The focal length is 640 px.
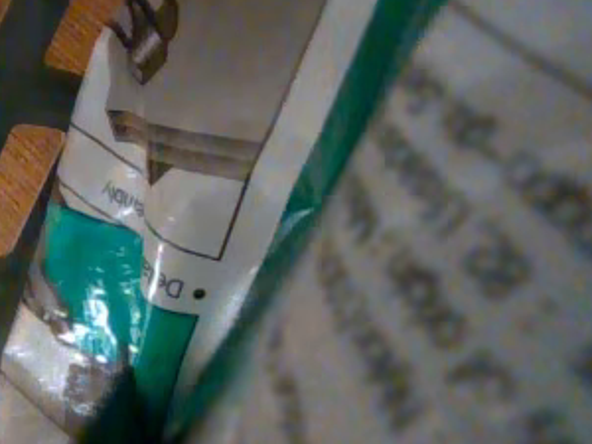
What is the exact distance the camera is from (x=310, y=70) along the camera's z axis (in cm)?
7.0

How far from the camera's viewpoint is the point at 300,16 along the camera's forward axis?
0.228 feet

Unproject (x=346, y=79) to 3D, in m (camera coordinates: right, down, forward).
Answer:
(0.005, -0.015, 0.069)

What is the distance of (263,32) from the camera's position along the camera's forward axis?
0.07 meters

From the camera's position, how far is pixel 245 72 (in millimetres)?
72

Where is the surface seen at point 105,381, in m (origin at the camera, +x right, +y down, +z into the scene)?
(-0.024, 0.020, 0.079)

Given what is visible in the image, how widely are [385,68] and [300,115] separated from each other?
0.034 ft

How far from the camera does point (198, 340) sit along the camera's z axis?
77 millimetres

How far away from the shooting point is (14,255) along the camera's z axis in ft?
0.35

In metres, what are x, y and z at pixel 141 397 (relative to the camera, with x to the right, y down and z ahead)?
(-0.019, 0.021, 0.078)

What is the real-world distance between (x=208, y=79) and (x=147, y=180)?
0.047 ft

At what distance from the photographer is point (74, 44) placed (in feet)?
0.30

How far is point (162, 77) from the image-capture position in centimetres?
7.5

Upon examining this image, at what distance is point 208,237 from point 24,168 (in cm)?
4.2

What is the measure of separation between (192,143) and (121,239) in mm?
15

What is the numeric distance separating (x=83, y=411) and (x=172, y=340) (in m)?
0.02

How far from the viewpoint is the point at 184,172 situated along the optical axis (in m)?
0.07
